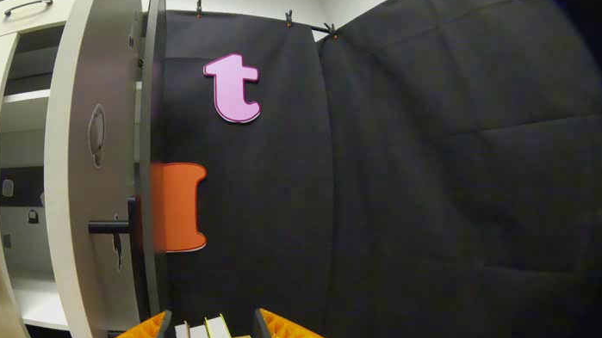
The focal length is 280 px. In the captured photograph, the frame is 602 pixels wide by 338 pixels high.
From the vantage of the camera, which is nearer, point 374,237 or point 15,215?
point 15,215

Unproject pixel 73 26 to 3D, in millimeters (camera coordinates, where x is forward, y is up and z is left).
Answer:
(99, 102, 120)

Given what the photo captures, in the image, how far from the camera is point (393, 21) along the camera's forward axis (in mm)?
821

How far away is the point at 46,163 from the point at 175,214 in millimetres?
705

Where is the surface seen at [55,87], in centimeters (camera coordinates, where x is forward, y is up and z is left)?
(9.4, 5.4, 12.1)

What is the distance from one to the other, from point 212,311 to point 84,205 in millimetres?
845

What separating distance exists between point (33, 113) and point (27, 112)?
0.013m

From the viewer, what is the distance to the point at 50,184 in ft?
0.302

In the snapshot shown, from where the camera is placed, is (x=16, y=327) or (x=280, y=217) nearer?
(x=16, y=327)

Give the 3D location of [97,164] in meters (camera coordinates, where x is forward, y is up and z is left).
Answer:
(0.156, 0.006, 0.142)

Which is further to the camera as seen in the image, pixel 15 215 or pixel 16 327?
pixel 15 215

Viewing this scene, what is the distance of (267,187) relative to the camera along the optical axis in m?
0.900

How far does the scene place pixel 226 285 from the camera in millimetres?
805

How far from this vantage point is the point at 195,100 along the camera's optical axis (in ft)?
2.667

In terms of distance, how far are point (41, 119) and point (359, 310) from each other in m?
1.157

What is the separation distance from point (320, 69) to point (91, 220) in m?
1.111

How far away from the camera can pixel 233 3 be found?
134.9 cm

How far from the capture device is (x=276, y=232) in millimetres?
899

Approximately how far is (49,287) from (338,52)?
135.1 centimetres

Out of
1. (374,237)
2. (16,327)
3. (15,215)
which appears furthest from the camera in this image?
(374,237)

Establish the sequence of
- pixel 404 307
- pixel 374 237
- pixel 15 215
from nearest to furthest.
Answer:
pixel 15 215 < pixel 404 307 < pixel 374 237

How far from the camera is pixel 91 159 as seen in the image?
0.141 m

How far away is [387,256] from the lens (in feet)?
2.752
